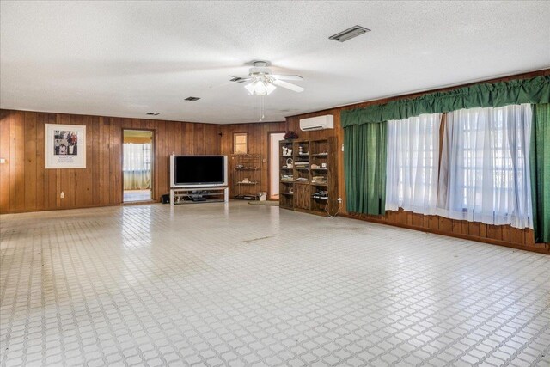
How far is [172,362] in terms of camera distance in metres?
2.09

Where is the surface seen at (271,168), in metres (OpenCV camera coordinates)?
(-0.12, -0.49, 10.95)

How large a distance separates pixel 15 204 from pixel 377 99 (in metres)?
8.55

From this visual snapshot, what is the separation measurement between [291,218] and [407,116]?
3.06 meters

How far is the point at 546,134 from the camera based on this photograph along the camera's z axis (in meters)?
4.50

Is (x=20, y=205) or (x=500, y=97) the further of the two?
(x=20, y=205)

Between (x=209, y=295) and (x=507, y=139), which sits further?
(x=507, y=139)

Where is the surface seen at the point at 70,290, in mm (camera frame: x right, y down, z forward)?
(-1919, 1002, 3273)

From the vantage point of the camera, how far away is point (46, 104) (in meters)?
7.34

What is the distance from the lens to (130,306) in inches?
115

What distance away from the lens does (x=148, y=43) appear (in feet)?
12.1

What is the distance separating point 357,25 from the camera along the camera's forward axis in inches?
127

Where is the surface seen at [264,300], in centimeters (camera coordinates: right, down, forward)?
(-9, 101, 302)

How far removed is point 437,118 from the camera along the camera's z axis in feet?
18.9

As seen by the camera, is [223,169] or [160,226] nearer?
[160,226]

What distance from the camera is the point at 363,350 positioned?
222 cm

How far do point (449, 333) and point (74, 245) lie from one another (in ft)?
15.9

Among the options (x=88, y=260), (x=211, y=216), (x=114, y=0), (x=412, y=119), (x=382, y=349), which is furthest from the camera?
(x=211, y=216)

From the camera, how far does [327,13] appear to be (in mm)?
2963

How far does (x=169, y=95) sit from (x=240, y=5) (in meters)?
4.12

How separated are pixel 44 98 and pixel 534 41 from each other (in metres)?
7.74

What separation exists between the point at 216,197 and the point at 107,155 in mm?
3358

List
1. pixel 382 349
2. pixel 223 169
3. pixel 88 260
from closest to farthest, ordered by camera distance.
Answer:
pixel 382 349 → pixel 88 260 → pixel 223 169
